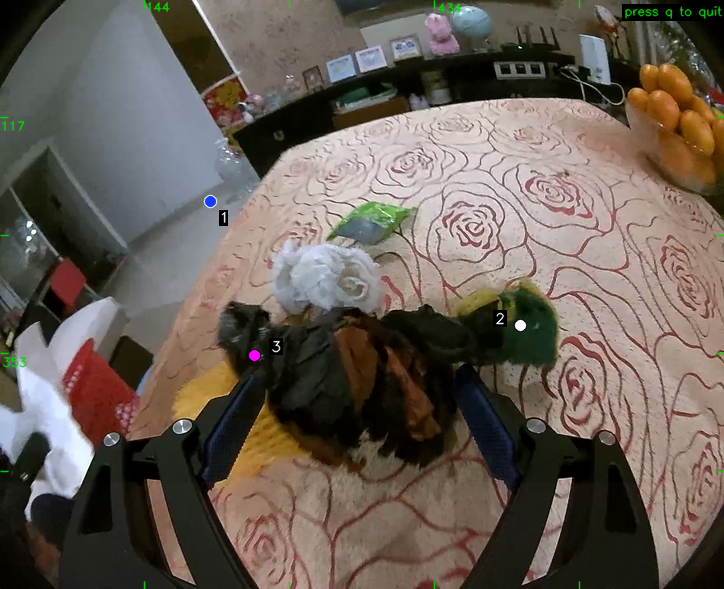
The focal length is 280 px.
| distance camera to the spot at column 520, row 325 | 0.112 metres |
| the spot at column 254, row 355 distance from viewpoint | 0.133 metres |
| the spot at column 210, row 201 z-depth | 2.039 metres |
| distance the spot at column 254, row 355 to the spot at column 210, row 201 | 2.416 metres |
